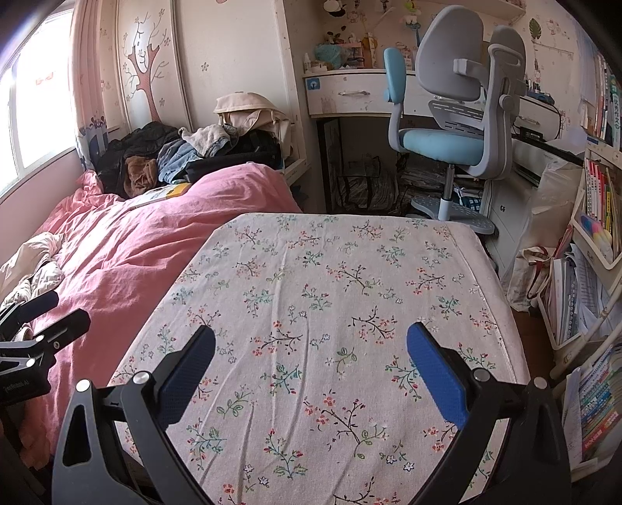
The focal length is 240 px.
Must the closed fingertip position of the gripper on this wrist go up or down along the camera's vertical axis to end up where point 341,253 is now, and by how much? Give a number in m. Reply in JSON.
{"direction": "up", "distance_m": 0.049}

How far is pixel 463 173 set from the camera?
115.2 centimetres

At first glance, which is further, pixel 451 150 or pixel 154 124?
pixel 154 124

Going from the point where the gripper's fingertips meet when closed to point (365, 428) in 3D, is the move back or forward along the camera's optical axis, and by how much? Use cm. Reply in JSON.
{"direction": "forward", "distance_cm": 4.2}

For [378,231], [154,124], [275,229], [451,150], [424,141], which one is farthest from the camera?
[154,124]

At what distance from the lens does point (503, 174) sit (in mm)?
458

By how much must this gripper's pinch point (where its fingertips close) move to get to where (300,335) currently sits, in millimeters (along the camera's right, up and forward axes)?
(-14, -49, 137)

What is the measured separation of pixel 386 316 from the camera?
0.271 m

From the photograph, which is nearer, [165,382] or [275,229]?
[165,382]

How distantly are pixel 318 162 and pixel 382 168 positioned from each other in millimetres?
433

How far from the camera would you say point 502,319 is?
8.91 inches

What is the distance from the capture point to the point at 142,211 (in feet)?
1.840

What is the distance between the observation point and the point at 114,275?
332mm

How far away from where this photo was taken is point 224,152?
2.634ft

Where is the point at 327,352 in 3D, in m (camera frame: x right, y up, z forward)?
(0.018, -0.099, 0.244)

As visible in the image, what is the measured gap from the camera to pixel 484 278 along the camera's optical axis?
28.5 centimetres

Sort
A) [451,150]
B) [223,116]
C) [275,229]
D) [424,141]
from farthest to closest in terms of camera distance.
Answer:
[223,116] → [424,141] → [451,150] → [275,229]

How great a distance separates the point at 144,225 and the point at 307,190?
0.803 m

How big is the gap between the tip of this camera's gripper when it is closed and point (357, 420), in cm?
12.6

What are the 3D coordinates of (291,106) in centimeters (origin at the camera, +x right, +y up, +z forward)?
(-8.3, 66.4, 86.9)

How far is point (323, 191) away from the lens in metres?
1.242

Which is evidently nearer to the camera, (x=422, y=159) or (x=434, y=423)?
(x=434, y=423)

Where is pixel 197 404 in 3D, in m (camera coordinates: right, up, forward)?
(-0.120, -0.151, 0.199)

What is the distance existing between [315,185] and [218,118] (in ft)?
2.054

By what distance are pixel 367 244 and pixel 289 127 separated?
74.4 cm

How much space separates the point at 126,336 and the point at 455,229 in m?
0.595

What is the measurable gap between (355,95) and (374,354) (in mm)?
983
